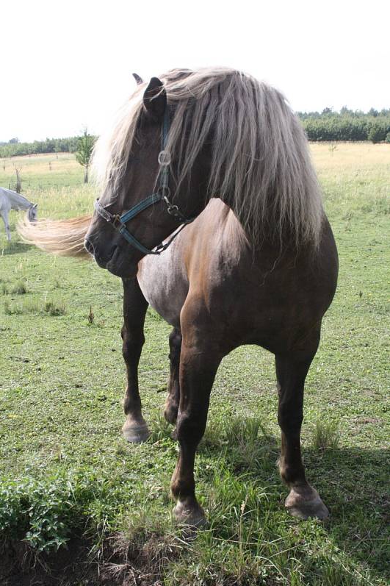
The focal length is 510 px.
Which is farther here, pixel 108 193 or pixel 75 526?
pixel 75 526

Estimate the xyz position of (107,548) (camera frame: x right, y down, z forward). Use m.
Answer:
(-0.45, 1.33, 2.62)

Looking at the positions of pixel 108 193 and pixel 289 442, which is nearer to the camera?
pixel 108 193

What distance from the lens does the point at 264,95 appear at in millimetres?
1981

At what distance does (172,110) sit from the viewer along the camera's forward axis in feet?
6.34

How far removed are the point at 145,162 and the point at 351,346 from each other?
13.7ft

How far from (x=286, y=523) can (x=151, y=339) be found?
11.1ft

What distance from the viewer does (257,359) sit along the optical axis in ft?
17.3

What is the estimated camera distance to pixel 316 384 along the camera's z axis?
4.63m

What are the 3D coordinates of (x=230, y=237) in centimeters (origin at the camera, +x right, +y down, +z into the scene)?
(17, -26, 234)

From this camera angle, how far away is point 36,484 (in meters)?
2.83

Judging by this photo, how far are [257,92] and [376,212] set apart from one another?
45.1 feet

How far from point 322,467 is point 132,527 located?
1.36 metres

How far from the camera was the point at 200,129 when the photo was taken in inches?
76.3

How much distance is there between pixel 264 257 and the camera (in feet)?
7.31

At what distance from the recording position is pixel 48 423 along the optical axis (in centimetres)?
392

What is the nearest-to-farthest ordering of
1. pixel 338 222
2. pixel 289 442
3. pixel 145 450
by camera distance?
pixel 289 442 → pixel 145 450 → pixel 338 222

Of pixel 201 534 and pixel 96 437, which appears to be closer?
pixel 201 534

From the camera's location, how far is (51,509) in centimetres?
267

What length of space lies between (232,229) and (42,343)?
401 centimetres

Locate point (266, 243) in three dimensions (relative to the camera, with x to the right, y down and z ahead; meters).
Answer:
(0.31, -0.21, 2.20)

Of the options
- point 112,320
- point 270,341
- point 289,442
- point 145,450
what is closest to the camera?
point 270,341

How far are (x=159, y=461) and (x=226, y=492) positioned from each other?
768 mm
